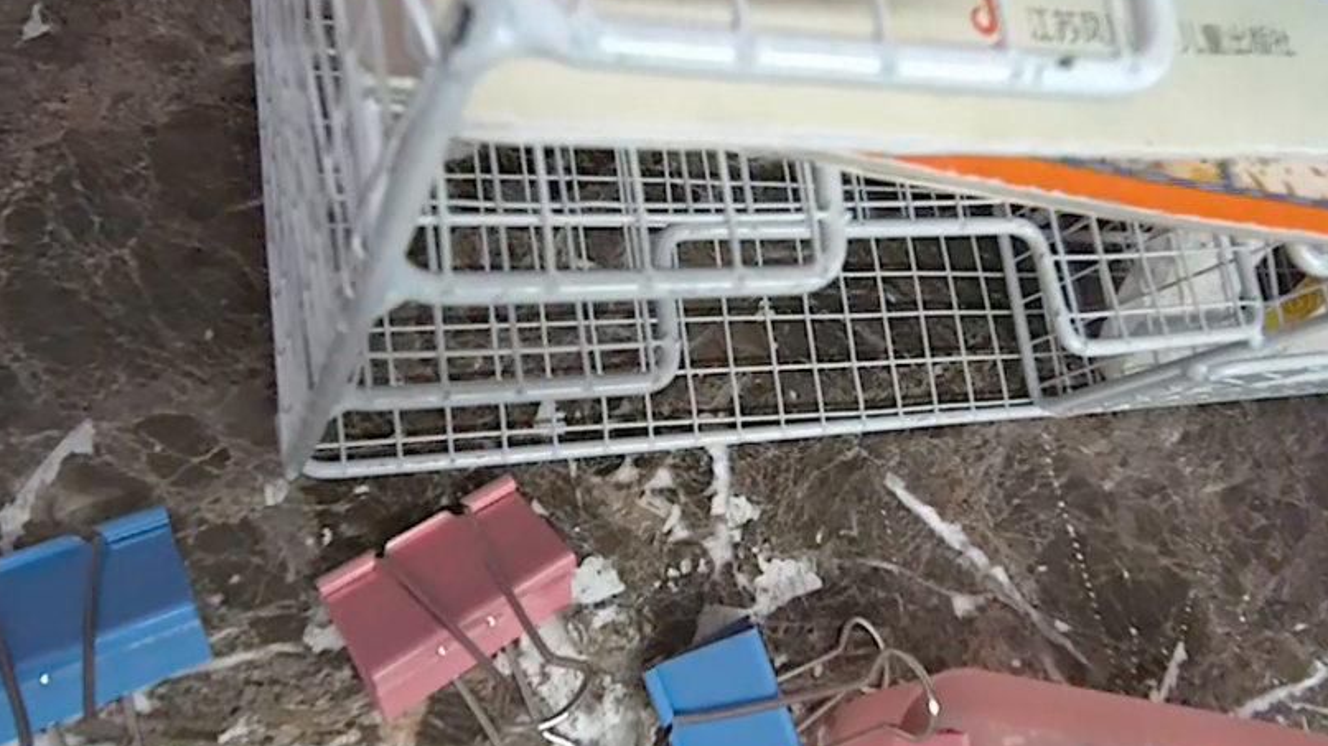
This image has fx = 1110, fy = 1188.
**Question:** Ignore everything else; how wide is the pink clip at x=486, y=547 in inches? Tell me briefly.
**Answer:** I'd estimate 1.3 in.

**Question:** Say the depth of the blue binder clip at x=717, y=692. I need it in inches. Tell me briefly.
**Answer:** Approximately 11.0 in.

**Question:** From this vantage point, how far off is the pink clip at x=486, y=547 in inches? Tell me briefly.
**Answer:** 10.0 in or so.

